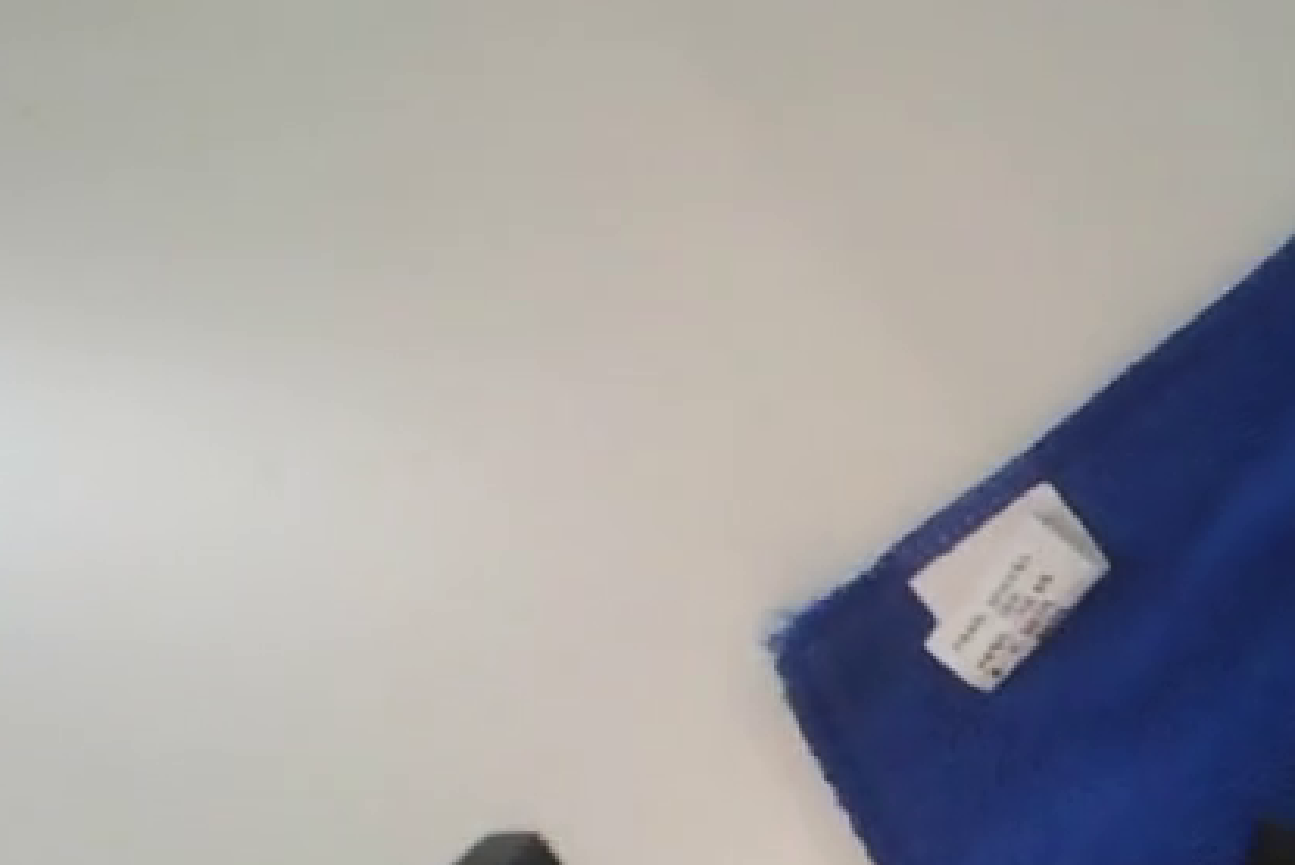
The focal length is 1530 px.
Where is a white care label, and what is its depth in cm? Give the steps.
Pixel: (996, 598)
Endpoints: (933, 656), (1075, 515)
Apparent span = sqrt((1075 - 933)**2 + (656 - 515)**2) = 200 px
True span ~ 3.5 cm
Distance from the camera = focal length * true span / apparent span = 1530 * 3.5 / 200 = 26.8 cm
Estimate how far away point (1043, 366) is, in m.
0.27
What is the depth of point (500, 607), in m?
0.31
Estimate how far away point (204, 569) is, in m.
0.33
